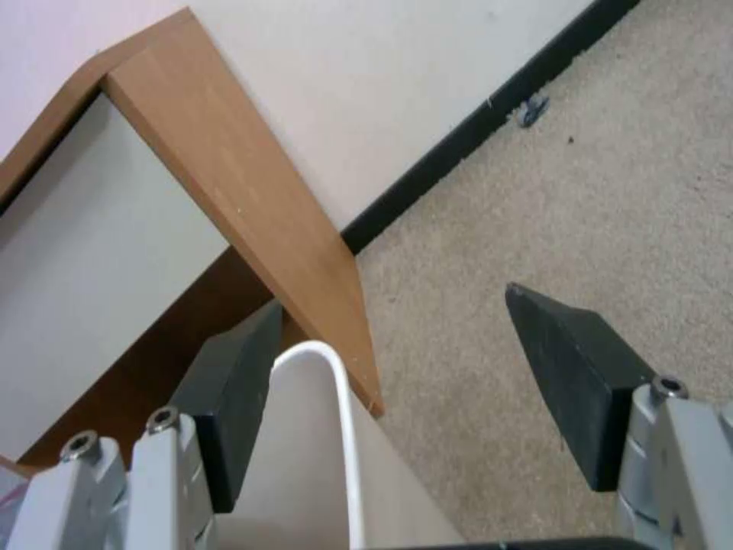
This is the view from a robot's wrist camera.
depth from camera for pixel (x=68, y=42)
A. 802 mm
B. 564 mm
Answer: B
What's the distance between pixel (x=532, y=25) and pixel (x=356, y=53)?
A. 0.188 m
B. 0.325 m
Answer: B
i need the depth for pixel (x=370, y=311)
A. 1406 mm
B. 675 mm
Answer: B
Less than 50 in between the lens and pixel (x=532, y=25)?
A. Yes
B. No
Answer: A
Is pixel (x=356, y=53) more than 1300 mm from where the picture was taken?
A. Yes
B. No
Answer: B
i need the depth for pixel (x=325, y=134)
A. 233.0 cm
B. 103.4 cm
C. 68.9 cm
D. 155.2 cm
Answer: C
